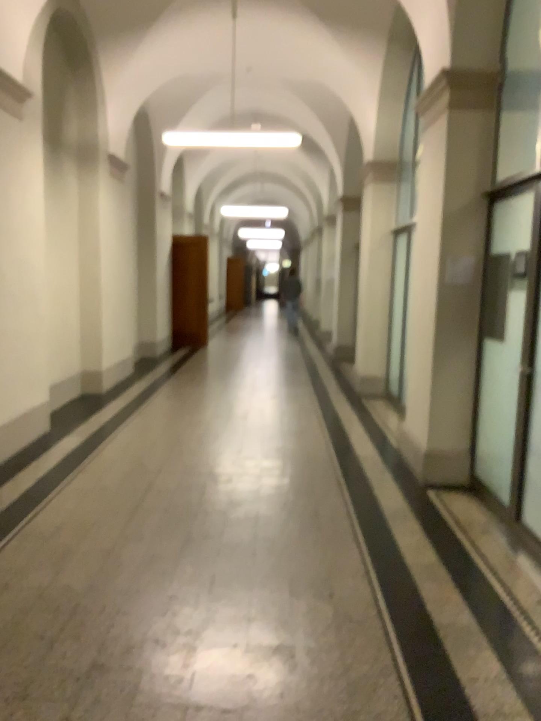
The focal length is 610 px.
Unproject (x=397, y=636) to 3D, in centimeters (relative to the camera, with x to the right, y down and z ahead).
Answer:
(54, 120, 264)

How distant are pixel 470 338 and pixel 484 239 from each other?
30.1 inches

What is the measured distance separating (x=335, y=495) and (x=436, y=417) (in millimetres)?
1037

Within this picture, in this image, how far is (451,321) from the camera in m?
4.59

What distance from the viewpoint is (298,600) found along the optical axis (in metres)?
2.93

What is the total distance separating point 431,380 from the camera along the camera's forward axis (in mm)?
4711

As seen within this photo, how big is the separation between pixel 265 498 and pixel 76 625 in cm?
176

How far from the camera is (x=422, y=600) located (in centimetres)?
295

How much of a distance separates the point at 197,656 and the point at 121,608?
20.2 inches

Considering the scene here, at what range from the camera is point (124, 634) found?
2627mm

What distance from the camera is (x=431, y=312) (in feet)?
15.6

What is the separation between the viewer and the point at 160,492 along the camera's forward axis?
4262 mm

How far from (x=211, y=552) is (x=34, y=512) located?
4.17ft

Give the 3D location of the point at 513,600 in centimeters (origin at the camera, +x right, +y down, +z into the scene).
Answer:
(118, 118, 298)

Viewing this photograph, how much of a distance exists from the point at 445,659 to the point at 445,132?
354 cm

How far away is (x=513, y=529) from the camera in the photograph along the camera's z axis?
3777 mm

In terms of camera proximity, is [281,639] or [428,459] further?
[428,459]

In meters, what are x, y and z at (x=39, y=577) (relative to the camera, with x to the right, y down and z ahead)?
(-1.17, 1.10, 3.07)

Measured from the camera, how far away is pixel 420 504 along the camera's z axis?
13.9 feet
